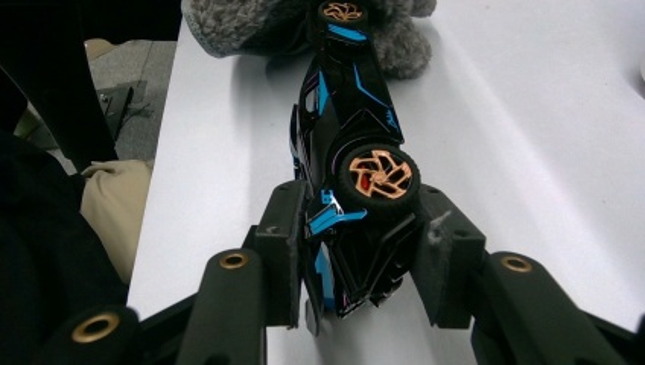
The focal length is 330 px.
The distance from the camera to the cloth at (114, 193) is 283 millimeters.
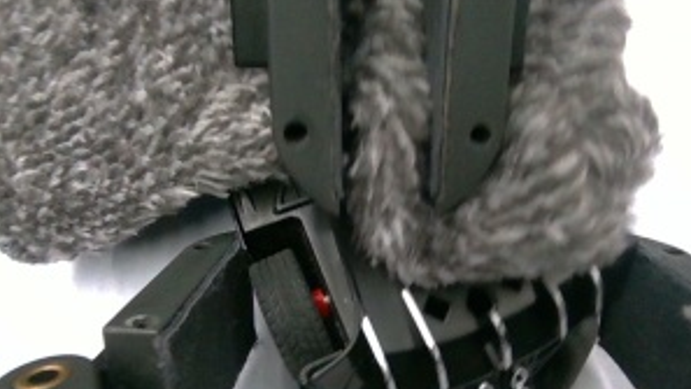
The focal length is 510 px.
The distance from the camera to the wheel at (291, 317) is 78 millimeters.
